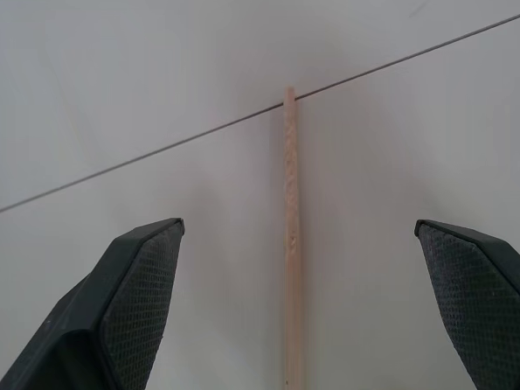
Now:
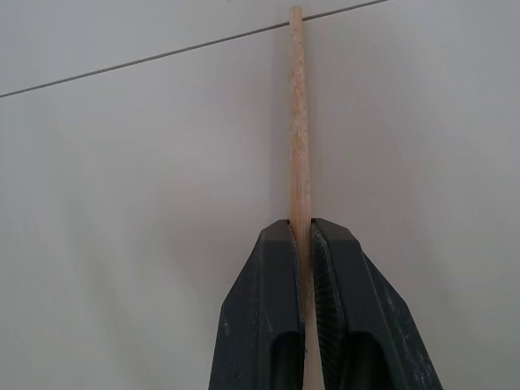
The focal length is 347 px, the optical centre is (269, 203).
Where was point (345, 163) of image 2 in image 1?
[336, 217]
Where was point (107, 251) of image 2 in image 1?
hidden
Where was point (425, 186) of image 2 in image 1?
[408, 230]
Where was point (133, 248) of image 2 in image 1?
hidden
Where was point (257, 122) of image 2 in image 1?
[256, 187]
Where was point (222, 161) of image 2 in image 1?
[229, 224]
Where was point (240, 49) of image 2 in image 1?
[236, 123]
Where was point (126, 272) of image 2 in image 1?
hidden
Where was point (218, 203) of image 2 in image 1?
[230, 262]
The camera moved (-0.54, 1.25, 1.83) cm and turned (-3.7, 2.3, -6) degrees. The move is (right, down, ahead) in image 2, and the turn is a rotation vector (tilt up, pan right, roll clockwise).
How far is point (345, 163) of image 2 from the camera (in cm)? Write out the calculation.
Match in image 1: (336, 217)
Lens distortion: small
With the camera's turn undone = (336, 217) rotated by (3.7, -2.3, 6) degrees = (321, 201)
Parallax in y = 201 − 163 = 38 px
Pixels from centre = 201 − 203 = -2 px
Depth = (focal length × move down − pixels from centre × move ahead) ÷ parallax = (347 × 1.25 − (-2) × 1.83) ÷ 38 = (433.75 − (-3.66)) ÷ 38 = 437.41 ÷ 38 = 11.5 cm
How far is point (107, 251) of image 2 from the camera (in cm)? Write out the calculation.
Match in image 1: hidden, so can't triangulate
Estimated depth ≈ 12.0 cm
